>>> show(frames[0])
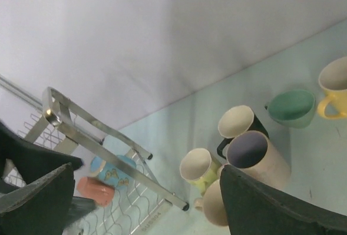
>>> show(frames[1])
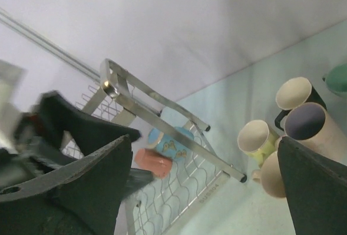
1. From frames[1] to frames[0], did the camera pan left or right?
Right
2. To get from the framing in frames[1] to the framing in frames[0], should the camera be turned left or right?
Right
